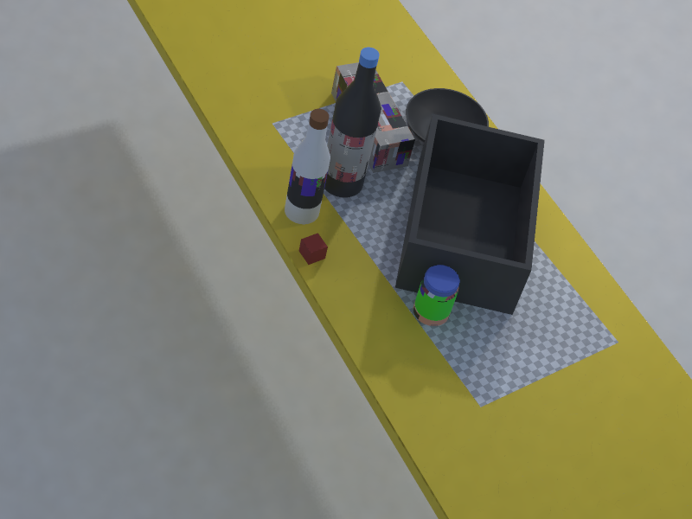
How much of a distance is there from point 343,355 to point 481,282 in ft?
0.83

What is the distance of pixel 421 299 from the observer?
2007 mm

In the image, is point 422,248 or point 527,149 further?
point 527,149

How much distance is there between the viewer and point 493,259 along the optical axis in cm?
199.5

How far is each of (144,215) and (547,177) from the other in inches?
39.90

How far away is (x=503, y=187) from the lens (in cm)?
226.1

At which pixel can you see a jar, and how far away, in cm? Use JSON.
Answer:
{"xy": [436, 295], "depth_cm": 198.0}

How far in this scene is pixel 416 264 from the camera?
6.656 ft

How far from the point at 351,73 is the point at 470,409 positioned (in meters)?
0.69

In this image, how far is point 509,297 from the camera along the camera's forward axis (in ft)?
6.73

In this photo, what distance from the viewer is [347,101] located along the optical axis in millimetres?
2041

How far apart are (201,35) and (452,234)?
2.106ft

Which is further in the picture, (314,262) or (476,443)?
(314,262)

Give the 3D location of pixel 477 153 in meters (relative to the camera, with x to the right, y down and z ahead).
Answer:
(0.231, -0.187, 2.221)

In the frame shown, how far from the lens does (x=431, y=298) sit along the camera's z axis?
198.7 cm

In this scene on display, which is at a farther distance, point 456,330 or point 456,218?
point 456,218

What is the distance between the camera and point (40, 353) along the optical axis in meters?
2.61

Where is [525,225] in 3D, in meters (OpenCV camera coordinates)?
(0.299, -0.057, 2.096)
